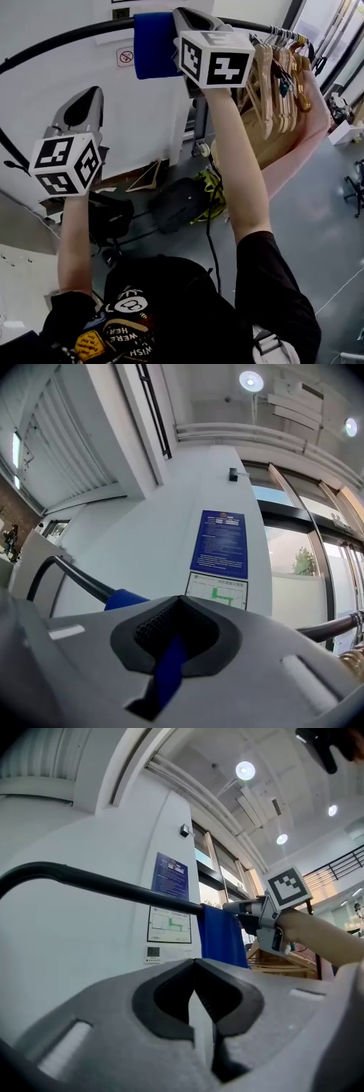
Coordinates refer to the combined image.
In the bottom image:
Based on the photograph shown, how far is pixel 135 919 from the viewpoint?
21.72 inches

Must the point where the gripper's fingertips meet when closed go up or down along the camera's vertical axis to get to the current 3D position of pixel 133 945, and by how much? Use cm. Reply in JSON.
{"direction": "down", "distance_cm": 12.4}

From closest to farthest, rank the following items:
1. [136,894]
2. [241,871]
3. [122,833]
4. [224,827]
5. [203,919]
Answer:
[136,894] < [203,919] < [122,833] < [224,827] < [241,871]

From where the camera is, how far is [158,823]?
934mm

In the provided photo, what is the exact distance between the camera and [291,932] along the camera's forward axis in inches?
5.32

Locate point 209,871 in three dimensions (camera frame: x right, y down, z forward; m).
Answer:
(0.447, -0.637, 1.683)

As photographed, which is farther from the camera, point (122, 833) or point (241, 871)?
point (241, 871)

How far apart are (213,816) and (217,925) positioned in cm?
349.9

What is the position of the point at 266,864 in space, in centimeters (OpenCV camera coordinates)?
(389.4, -216.2, 383.9)

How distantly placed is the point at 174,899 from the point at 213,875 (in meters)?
1.710

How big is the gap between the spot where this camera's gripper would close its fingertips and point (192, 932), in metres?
0.642

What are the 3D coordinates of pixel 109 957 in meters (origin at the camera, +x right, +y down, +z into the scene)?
(-0.339, 0.216, 0.432)

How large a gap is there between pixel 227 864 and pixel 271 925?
336.4 centimetres

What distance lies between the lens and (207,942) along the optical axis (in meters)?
0.206

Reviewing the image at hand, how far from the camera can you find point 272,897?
14.2 centimetres

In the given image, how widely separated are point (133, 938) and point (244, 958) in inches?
19.30

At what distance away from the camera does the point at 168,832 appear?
3.213ft

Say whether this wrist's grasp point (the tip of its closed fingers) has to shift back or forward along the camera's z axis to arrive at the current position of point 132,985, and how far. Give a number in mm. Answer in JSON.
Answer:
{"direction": "back", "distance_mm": 47}

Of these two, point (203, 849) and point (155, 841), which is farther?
point (203, 849)

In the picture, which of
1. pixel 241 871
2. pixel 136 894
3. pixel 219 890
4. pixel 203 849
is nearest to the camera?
pixel 136 894

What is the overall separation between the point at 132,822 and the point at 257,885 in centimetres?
452.2

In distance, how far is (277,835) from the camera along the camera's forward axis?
9.684 feet

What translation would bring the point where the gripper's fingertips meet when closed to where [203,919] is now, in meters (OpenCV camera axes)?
(0.024, -0.031, 0.114)

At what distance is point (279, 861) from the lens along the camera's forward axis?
10.968ft

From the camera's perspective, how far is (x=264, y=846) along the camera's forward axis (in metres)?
3.541

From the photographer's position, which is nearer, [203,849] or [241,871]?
[203,849]

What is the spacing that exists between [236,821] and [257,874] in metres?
2.427
